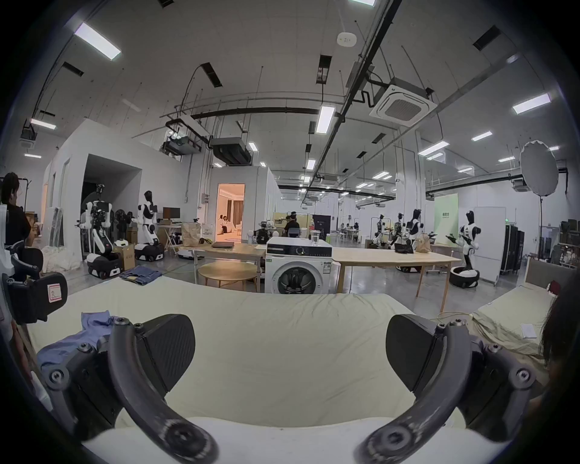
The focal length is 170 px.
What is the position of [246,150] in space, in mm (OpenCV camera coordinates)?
(-1582, -2972, 5682)

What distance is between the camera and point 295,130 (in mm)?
6805

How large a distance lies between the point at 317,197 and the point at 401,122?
563.3 cm

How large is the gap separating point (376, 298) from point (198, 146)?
21.712 ft

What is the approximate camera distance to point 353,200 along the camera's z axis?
7.879 meters

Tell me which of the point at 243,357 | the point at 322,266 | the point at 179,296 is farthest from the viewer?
the point at 322,266

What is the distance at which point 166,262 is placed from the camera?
122.77 inches

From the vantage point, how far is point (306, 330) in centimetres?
67.6

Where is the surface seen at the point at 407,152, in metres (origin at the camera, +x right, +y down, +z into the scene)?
(4.602, -3.135, 5.221)

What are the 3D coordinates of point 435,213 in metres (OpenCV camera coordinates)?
(4.323, -0.548, 3.879)

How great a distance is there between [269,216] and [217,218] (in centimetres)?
212.3

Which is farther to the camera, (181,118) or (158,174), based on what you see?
(158,174)

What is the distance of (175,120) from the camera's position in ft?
10.706

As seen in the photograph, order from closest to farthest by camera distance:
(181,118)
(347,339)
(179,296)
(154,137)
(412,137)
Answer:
(347,339)
(179,296)
(181,118)
(154,137)
(412,137)

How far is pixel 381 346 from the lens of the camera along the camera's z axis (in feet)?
1.727

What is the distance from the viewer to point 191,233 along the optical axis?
1.555m

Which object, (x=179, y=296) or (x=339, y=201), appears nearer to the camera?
(x=179, y=296)

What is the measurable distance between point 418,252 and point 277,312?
2137mm

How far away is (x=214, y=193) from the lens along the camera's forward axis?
20.330 ft

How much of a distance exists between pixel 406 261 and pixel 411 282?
1973 mm

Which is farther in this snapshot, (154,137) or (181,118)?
(154,137)

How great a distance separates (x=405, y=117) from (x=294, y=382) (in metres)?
4.025

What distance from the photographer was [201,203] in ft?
18.975
